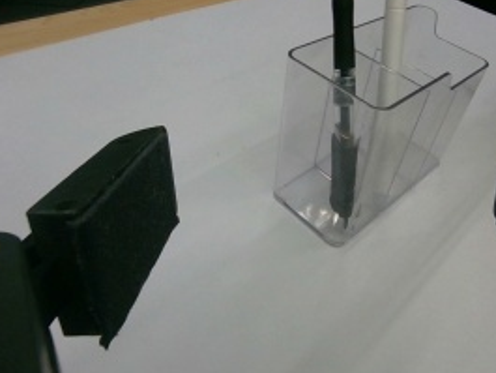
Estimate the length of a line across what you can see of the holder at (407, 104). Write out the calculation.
Real span ≈ 15.6 cm
Edge pixels: (277, 198), (435, 34)
Span in the image = √((435 - 277)² + (198 - 34)²) = 228 px
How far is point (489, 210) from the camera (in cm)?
28.4
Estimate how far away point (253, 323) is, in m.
0.206
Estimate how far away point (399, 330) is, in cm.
21.2
